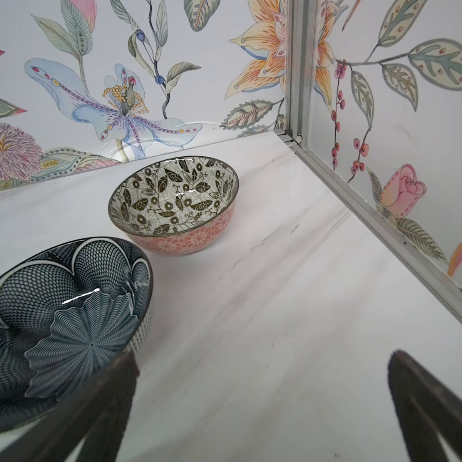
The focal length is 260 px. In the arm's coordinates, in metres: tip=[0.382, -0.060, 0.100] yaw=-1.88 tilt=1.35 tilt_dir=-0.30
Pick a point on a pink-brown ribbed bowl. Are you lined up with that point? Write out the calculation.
Pink-brown ribbed bowl: pixel (172, 206)
Where the gripper would land if it went straight down: (264, 439)
Error right in the picture: about -0.096 m
Error up in the picture: about 0.193 m
Picture right, in the arm's axes = (cos(yaw), sin(yaw)) = (cos(-1.88), sin(-1.88)) = (-0.304, -0.953)
Picture up, in the arm's axes = (-sin(yaw), cos(yaw)) = (0.953, -0.304)
Move = error right * picture right + error up * picture up = -0.096 * (-0.304, -0.953) + 0.193 * (0.953, -0.304) = (0.213, 0.033) m
New position = tip + move = (0.382, -0.060) + (0.213, 0.033) = (0.595, -0.027) m
Distance to move = sqrt(0.213^2 + 0.033^2) = 0.216 m
Lined up (within 0.02 m)? 0.216 >= 0.02, so no
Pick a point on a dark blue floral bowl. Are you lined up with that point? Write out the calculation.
Dark blue floral bowl: pixel (49, 323)
Where the gripper would land if it went straight down: (264, 439)
Error right in the picture: about -0.153 m
Error up in the picture: about 0.061 m
Picture right, in the arm's axes = (cos(yaw), sin(yaw)) = (cos(-1.88), sin(-1.88)) = (-0.304, -0.953)
Picture up, in the arm's axes = (-sin(yaw), cos(yaw)) = (0.953, -0.304)
Move = error right * picture right + error up * picture up = -0.153 * (-0.304, -0.953) + 0.061 * (0.953, -0.304) = (0.105, 0.127) m
New position = tip + move = (0.382, -0.060) + (0.105, 0.127) = (0.487, 0.067) m
Distance to move = sqrt(0.105^2 + 0.127^2) = 0.165 m
Lined up (within 0.02 m)? 0.165 >= 0.02, so no
